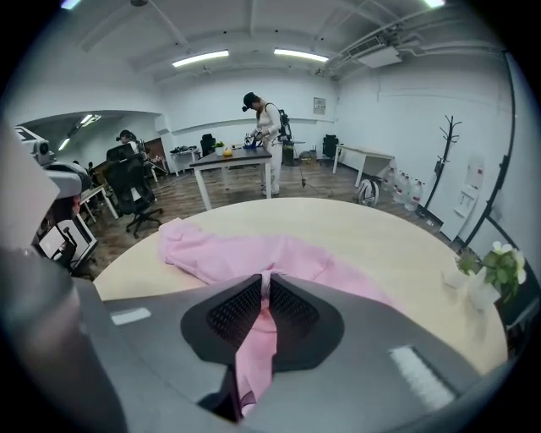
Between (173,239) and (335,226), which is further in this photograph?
(335,226)

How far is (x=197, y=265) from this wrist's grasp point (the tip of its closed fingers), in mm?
126

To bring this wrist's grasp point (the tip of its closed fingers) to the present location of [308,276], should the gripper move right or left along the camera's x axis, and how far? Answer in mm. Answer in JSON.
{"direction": "right", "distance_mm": 67}

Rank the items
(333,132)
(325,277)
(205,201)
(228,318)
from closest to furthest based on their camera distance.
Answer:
1. (228,318)
2. (325,277)
3. (205,201)
4. (333,132)

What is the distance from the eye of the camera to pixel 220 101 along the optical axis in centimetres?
300.7

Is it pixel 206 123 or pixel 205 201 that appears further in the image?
pixel 206 123

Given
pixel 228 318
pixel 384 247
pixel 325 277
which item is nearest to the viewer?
pixel 228 318

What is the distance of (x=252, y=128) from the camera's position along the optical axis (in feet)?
11.830

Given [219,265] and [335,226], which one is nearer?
[219,265]

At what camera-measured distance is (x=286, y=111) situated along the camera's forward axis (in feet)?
11.003

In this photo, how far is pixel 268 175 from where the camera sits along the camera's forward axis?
125.7cm

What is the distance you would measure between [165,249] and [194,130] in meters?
4.710

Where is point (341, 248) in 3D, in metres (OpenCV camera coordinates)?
(0.147, 0.072, 0.232)

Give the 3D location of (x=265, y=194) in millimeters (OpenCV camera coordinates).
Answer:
(-51, -295, 2097)

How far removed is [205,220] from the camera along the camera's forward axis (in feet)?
1.075

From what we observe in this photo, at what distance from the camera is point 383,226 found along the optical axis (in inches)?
10.85

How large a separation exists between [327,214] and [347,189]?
2398 mm

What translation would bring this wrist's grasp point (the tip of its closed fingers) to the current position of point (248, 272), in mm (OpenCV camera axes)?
(-20, 28, 57)

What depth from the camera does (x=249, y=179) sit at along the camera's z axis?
9.247 feet

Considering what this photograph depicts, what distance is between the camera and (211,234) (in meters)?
0.258

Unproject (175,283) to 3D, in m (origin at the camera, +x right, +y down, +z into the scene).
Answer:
(-0.156, 0.120, 0.171)

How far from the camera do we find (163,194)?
98.41 inches

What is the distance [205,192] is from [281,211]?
3.917 ft

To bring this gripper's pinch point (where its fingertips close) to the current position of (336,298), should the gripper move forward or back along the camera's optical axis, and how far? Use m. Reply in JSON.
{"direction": "back", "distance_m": 0.041}

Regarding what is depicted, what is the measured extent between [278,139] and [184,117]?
3736mm

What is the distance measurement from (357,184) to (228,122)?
397.5cm

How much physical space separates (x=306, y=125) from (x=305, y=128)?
0.380 ft
